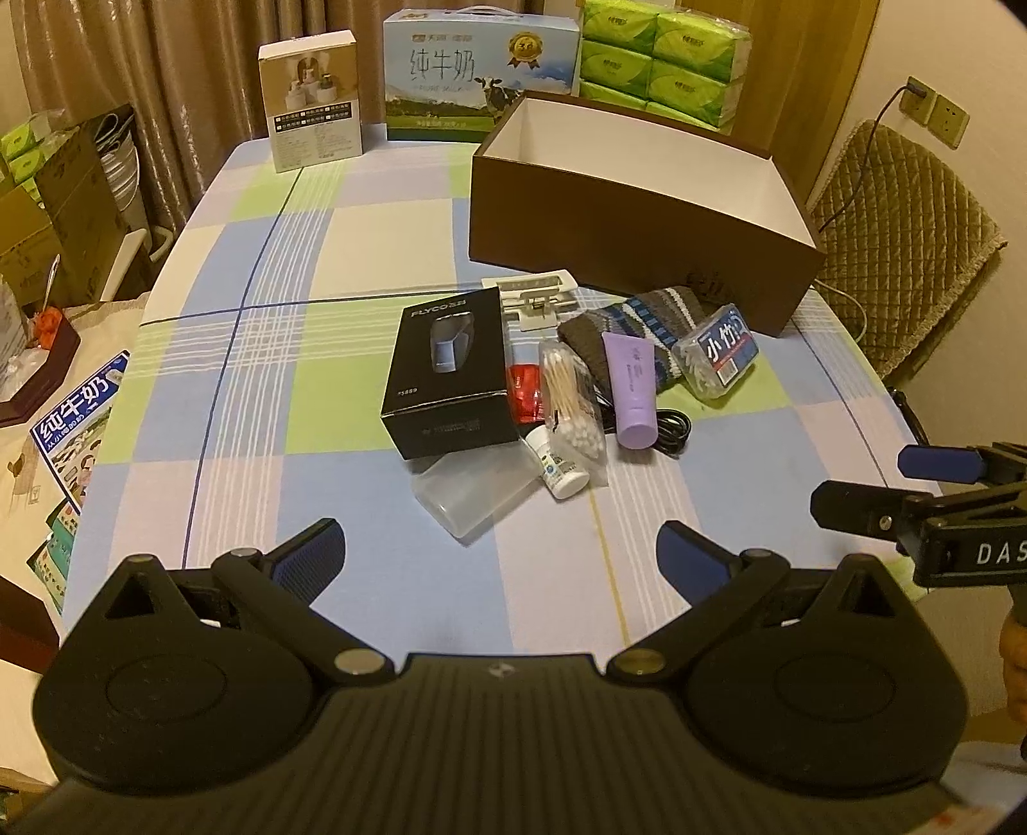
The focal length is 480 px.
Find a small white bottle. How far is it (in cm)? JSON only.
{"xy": [561, 474], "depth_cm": 31.0}
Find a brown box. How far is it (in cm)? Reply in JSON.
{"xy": [633, 201], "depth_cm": 37.6}
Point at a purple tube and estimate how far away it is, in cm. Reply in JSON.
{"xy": [629, 354], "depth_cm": 36.2}
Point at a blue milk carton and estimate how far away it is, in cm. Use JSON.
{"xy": [454, 68], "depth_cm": 54.9}
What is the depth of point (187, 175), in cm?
126.4
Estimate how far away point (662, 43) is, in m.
0.545
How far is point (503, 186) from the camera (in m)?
0.395
